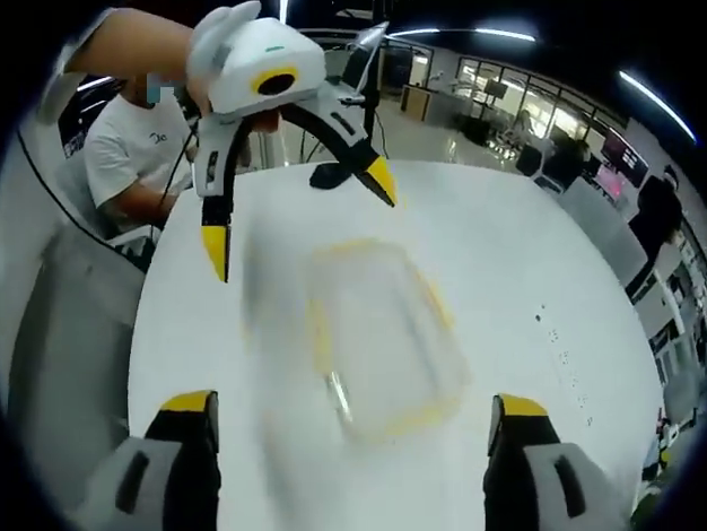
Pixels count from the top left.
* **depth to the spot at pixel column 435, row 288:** 31.1cm
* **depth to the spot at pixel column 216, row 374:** 20.6cm
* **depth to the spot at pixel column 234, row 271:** 29.9cm
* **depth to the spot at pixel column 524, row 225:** 46.9cm
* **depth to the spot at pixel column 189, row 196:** 42.8cm
